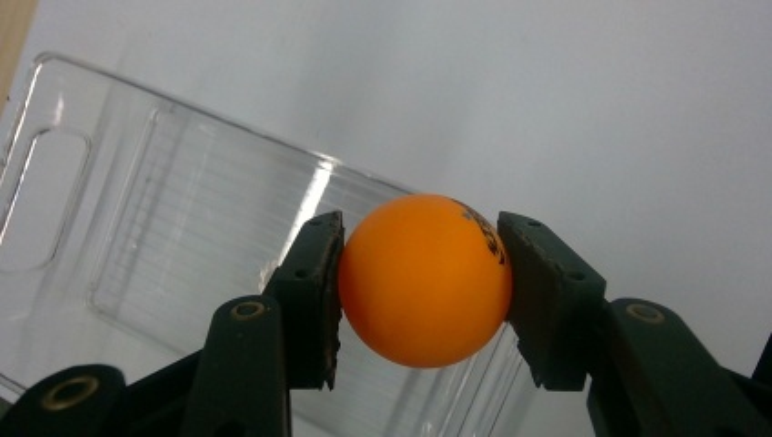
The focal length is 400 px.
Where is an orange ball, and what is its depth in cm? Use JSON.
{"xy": [423, 279], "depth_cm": 6.9}
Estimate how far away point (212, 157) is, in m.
0.260
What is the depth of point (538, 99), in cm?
22.6
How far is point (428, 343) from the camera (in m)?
0.071
